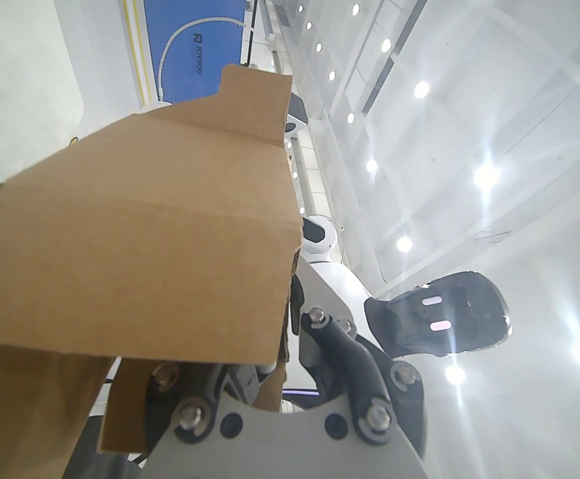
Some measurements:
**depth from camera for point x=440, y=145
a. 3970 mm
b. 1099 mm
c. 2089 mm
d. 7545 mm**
a

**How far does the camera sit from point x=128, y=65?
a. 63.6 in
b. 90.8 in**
b

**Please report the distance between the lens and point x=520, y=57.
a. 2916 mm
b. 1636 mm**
a

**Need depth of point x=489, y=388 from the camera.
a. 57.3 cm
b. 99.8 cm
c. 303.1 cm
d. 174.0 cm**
c

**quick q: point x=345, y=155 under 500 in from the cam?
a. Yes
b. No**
a

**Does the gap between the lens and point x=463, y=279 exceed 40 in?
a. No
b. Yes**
a

